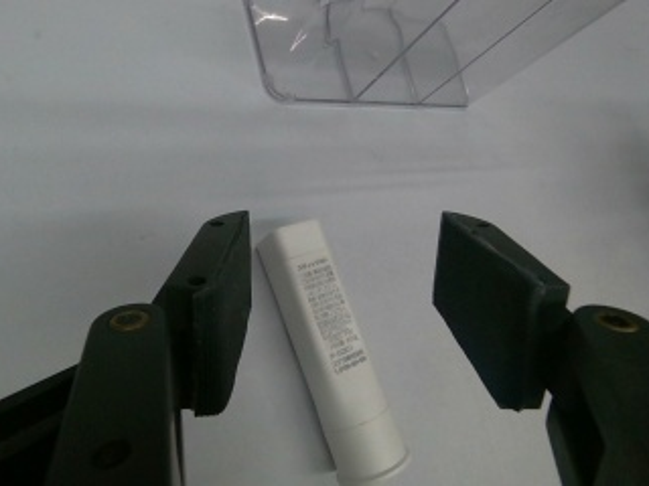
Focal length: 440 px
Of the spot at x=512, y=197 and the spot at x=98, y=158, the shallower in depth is the spot at x=98, y=158.
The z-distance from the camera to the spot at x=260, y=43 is 19.3 cm.
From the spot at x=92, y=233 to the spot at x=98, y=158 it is 2.7 cm.
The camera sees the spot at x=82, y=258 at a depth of 13.9 cm.
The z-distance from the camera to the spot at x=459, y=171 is 23.7 cm.
